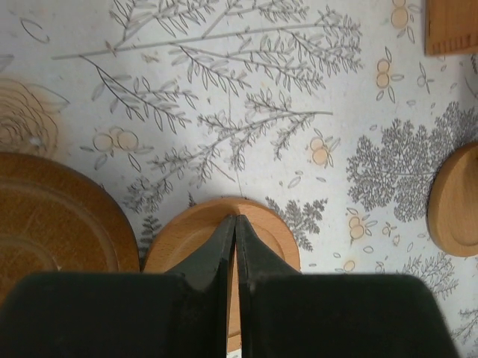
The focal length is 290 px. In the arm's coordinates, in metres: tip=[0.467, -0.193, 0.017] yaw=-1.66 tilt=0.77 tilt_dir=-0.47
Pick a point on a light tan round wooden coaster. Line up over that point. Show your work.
Light tan round wooden coaster: at (453, 195)
Spot straight below the gripper: (228, 214)
Gap right in the image ≈ 0.164 m
Gap up in the image ≈ 0.001 m
Image right, in the arm's axes = (cos(yaw), sin(yaw)) = (cos(-1.66), sin(-1.66)) = (-0.089, -0.996)
Image up, in the arm's axes = (-sin(yaw), cos(yaw)) = (0.996, -0.089)
Move = gap right × image right + gap up × image up = 0.164 × (-0.089, -0.996) + 0.001 × (0.996, -0.089) = (-0.014, -0.163) m
New position = tip + move = (0.467, -0.193) + (-0.014, -0.163) = (0.453, -0.356) m
Length of the move = √((-0.014)² + (-0.163)²) = 0.164 m
Lined up to begin with (within 0.02 m)? 0.164 ≥ 0.02, so no
